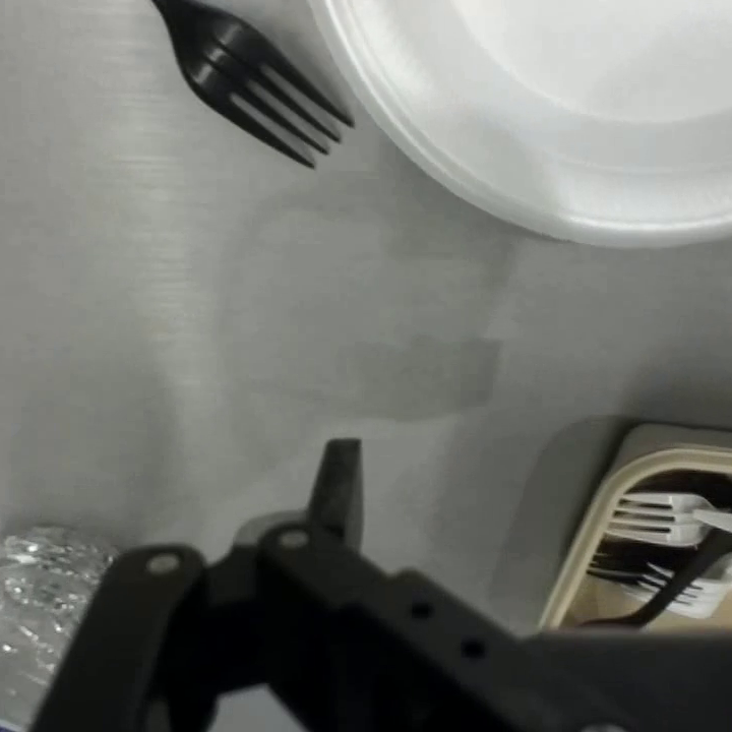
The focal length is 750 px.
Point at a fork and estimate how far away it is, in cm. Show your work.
Pixel: (229, 57)
Endpoints: (211, 108), (271, 44)
Span in pixels = √((271 - 211)² + (108 - 44)²) = 88 px
True span ≈ 2.8 cm
Distance = focal length × true span / span in pixels = 750 × 2.8 / 88 = 23.9 cm
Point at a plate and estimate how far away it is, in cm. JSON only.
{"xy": [639, 123], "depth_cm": 25.2}
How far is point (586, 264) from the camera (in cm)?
28.7
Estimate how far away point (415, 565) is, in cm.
39.4
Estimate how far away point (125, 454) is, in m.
0.34
